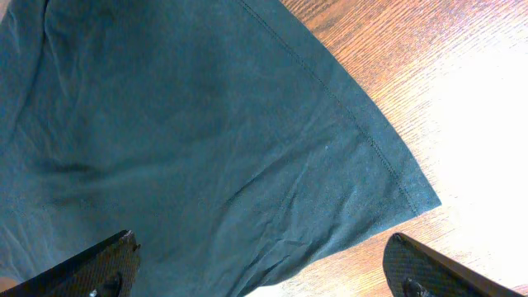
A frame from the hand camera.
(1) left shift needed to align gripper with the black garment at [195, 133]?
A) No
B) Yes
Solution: B
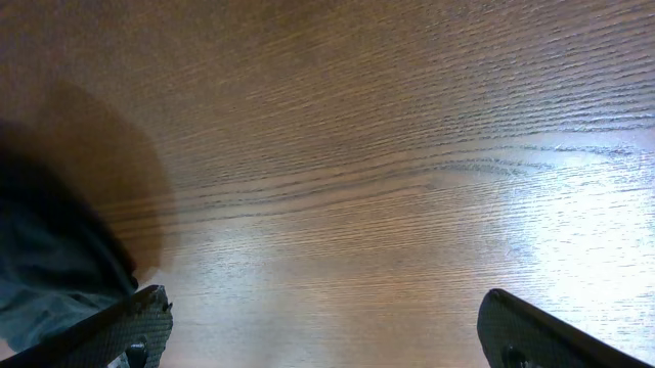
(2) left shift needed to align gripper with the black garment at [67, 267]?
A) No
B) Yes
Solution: B
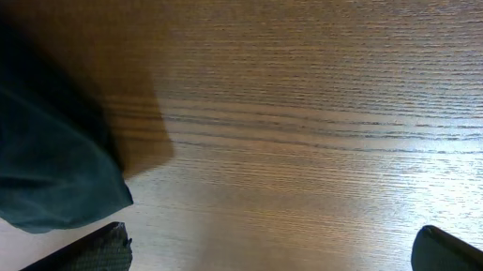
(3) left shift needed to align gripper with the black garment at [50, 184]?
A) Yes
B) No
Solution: A
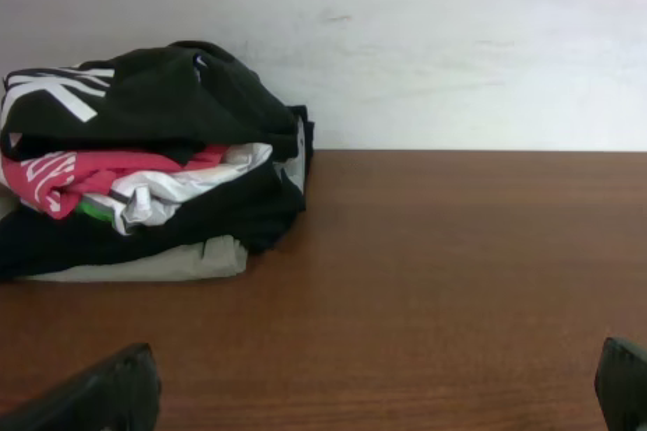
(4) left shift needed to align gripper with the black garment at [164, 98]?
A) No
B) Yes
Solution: B
